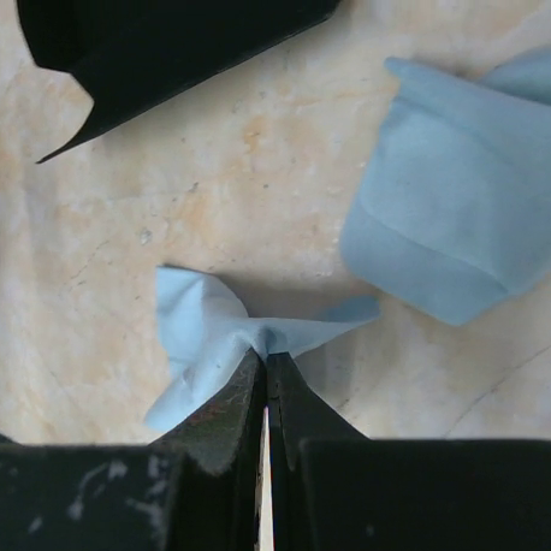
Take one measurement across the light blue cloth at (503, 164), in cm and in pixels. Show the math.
Physical span ≈ 6.5 cm
Endpoints: (495, 68), (516, 294)
Apparent span = √((516 − 495)² + (294 − 68)²) = 227 px
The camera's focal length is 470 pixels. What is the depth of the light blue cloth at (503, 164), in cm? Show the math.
Depth = focal length × physical span / apparent span = 470 × 6.5 / 227 = 13.5 cm
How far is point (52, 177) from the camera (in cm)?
28.6
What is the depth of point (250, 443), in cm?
7.6
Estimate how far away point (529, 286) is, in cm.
13.7
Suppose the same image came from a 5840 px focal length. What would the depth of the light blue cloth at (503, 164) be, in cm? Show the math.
Depth = focal length × physical span / apparent span = 5840 × 6.5 / 227 = 167.2 cm
